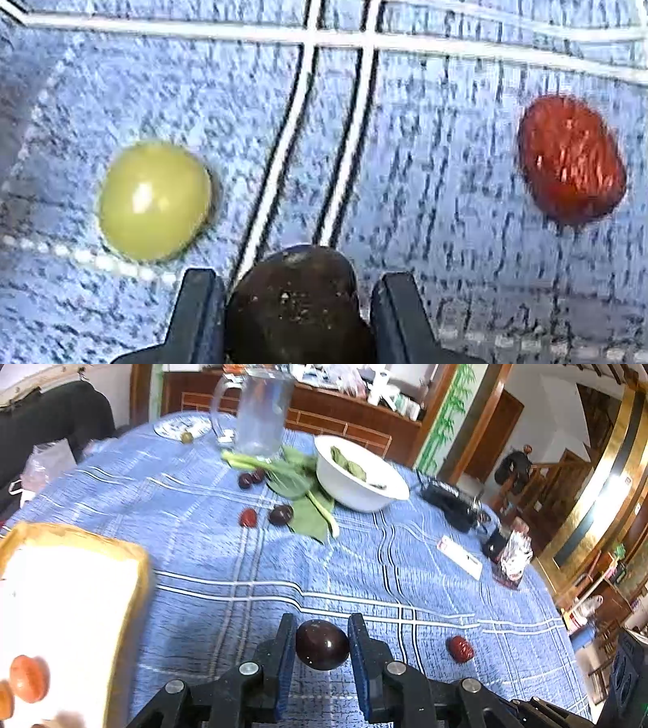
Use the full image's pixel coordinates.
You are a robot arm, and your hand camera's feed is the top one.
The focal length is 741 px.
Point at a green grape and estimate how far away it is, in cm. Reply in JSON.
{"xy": [154, 200], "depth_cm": 15.0}
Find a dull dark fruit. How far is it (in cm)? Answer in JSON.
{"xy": [299, 327], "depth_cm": 11.4}
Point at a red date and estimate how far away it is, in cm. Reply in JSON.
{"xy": [570, 158], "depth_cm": 14.2}
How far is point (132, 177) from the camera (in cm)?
15.2
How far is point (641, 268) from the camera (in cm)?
13.6
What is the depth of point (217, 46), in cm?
19.6
